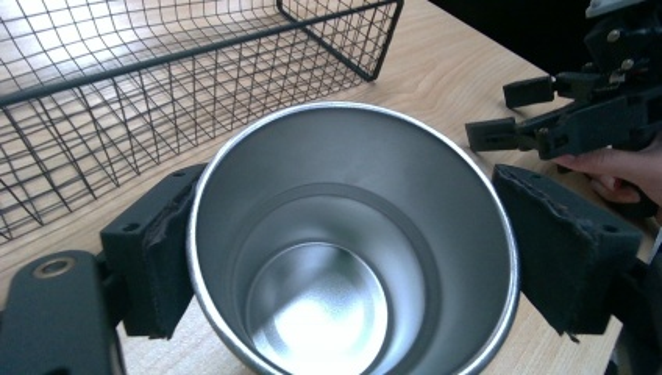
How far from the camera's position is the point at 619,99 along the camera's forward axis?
0.205 meters

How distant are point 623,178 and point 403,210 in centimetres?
22.2

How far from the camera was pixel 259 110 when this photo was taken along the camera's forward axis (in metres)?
0.266

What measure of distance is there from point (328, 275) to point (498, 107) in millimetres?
294

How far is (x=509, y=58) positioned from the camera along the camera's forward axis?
40.4cm

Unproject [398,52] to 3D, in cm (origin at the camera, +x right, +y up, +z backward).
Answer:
(7.5, 14.5, -36.2)

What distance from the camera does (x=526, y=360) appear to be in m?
0.184

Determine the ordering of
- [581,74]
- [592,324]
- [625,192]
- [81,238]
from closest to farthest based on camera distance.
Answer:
[592,324] < [81,238] < [625,192] < [581,74]

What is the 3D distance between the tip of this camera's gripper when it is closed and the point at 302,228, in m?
0.024

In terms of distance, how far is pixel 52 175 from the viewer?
0.651 feet

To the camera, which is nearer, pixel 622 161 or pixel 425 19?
pixel 622 161

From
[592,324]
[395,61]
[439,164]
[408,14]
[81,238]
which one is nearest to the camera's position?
[592,324]

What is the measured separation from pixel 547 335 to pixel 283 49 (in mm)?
305

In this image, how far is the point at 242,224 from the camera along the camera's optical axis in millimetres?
99

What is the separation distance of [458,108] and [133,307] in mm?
314

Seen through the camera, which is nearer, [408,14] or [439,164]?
[439,164]

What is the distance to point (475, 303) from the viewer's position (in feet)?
0.265

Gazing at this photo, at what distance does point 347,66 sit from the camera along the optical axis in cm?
32.5

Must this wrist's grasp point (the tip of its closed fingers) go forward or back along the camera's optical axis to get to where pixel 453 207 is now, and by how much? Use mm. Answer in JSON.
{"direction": "back", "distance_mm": 19}

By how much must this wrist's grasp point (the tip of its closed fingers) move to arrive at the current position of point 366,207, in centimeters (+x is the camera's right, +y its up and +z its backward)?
(0.2, 0.0, -0.3)

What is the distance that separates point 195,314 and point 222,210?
109 mm

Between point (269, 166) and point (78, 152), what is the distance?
0.602 ft

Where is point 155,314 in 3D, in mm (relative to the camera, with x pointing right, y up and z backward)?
(-36, -26, -69)

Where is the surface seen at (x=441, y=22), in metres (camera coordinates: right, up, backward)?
(0.142, 0.209, -0.427)

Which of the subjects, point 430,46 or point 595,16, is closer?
point 595,16

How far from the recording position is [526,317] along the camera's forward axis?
0.657 feet

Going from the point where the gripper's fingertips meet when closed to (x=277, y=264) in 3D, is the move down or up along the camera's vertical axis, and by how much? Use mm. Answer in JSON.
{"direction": "down", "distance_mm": 21}
